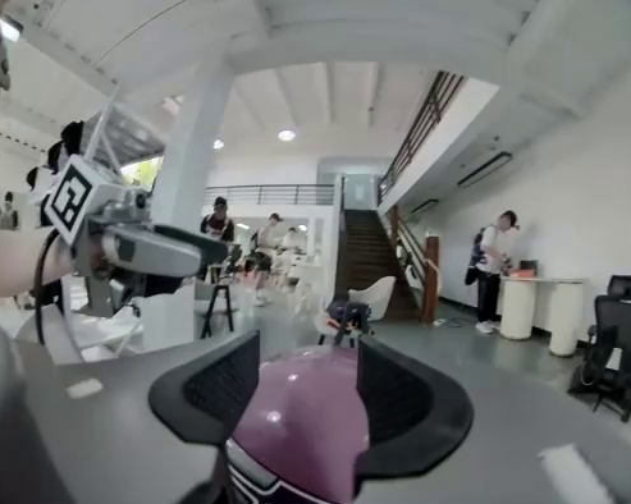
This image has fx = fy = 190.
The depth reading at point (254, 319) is 264 cm.
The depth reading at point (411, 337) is 223 cm.
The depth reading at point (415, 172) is 300 cm.
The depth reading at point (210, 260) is 22 cm.
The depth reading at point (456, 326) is 238 cm.
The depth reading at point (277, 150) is 593 cm.
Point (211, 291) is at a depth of 122 cm.
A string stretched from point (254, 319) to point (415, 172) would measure 357 cm.
